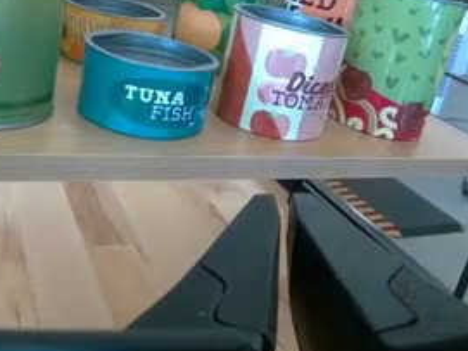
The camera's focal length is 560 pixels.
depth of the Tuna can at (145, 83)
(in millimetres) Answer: I'd say 262 millimetres.
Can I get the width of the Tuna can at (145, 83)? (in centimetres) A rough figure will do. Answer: Around 7 centimetres across.
